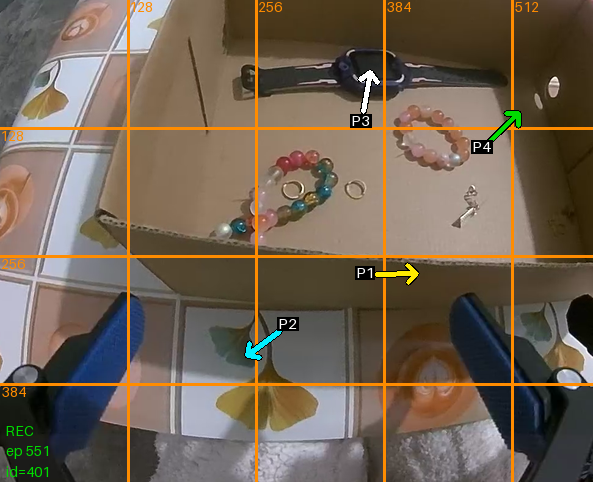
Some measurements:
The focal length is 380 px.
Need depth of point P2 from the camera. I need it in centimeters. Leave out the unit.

20.2

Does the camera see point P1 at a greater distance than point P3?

No

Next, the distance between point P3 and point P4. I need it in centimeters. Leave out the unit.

14.4

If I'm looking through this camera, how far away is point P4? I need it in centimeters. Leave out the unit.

27.7

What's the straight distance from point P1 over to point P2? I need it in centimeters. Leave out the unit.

11.3

